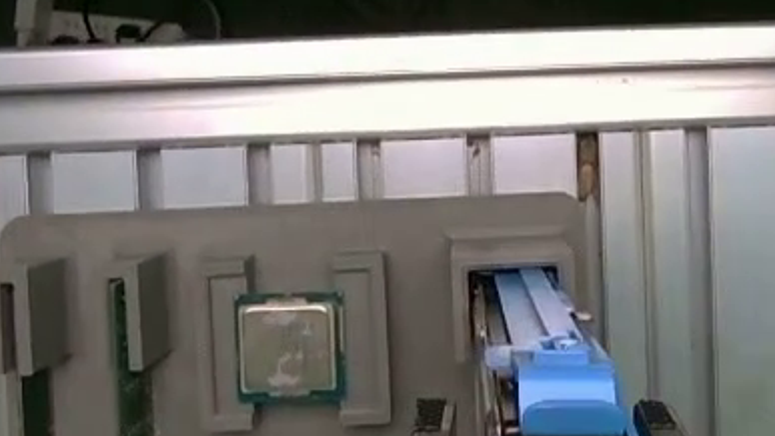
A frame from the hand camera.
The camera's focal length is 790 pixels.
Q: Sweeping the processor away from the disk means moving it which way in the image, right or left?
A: left
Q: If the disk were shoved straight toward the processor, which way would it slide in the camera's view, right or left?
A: left
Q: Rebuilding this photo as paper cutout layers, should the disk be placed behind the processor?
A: no
